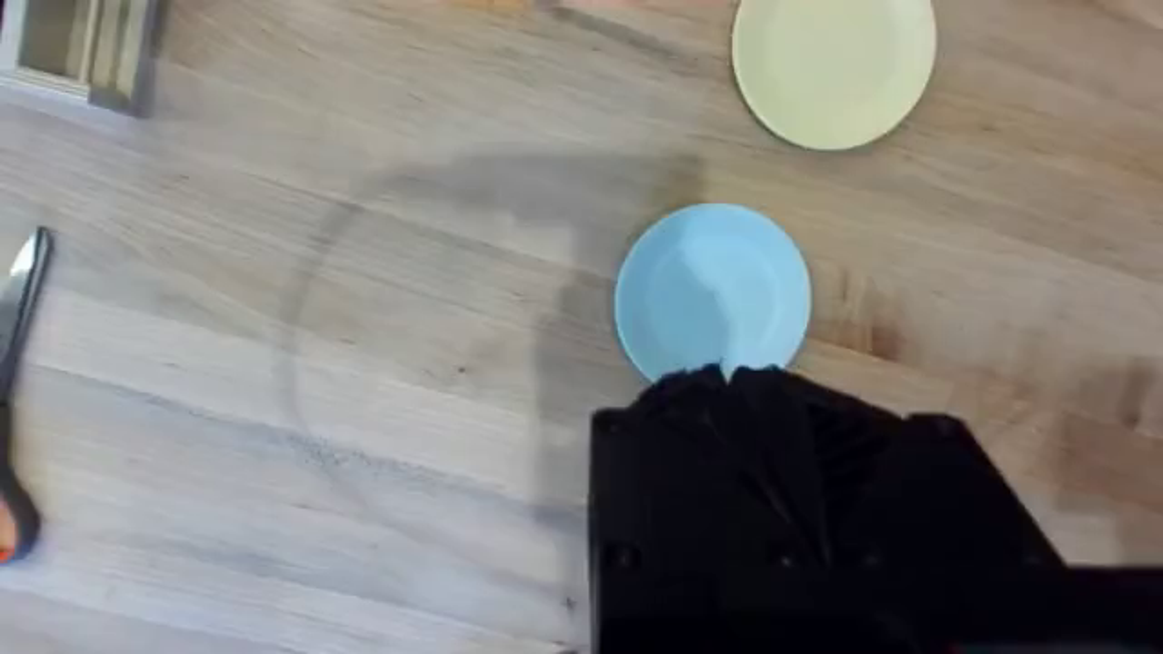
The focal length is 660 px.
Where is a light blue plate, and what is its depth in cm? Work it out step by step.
Position in the image: (715, 289)
Endpoints: (613, 298), (810, 279)
Size in the image = sqrt((810 - 613)^2 + (298 - 279)^2) = 198 px
Physical size: about 11.6 cm
Depth = focal length * physical size / size in the image = 660 * 11.6 / 198 = 38.7 cm
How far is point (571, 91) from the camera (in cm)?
37.5
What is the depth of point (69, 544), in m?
0.399
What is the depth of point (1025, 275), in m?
0.401
